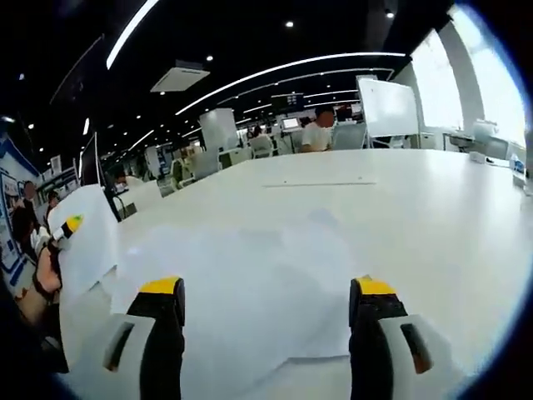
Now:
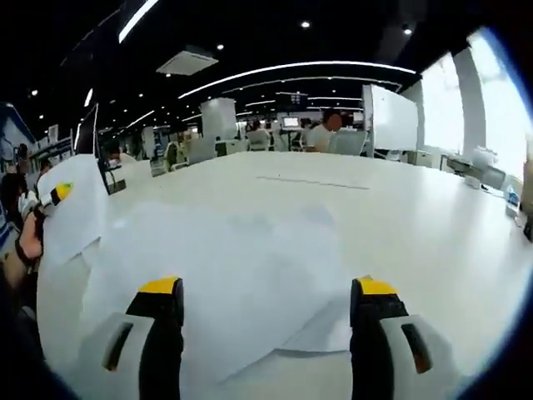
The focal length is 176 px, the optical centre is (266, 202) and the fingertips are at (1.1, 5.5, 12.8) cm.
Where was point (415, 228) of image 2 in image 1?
[423, 218]
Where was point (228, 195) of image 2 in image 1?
[235, 209]
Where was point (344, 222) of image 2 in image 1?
[351, 222]
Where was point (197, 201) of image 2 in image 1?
[206, 219]
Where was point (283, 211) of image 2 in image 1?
[290, 219]
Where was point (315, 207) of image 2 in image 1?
[319, 209]
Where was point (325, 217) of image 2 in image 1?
[332, 219]
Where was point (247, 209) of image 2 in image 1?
[255, 222]
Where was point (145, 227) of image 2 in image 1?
[157, 251]
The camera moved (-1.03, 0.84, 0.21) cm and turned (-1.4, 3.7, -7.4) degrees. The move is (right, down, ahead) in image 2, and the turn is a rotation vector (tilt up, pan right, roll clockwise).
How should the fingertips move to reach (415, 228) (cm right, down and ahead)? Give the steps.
Match in image 1: (423, 218)
Lens distortion: too large to triangulate
Depth ≈ 18.9 cm
Right of the camera ≈ 22.0 cm
Down from the camera ≈ 3.8 cm
From the fingertips = (right, down, depth) - fingertips = (22.0, 3.8, 18.9) - (1.1, 5.5, 12.8) = (20.9, -1.7, 6.1) cm
Would the fingertips close on that exact spot? no
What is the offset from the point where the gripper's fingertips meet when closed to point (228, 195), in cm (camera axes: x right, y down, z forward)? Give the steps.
Match in image 1: (235, 209)
Lens distortion: small
Corrected for the turn = (235, 209) rotated by (1.4, -3.7, 7.4) degrees = (223, 200)
Disparity in x = 223 - 228 = -5 px, too small to triangulate
Depth ≈ 36.0 cm
Right of the camera ≈ -7.9 cm
Down from the camera ≈ -1.6 cm
From the fingertips = (right, down, depth) - fingertips = (-7.9, -1.6, 36.0) - (1.1, 5.5, 12.8) = (-9.0, -7.1, 23.2) cm
Would the fingertips close on that exact spot? no
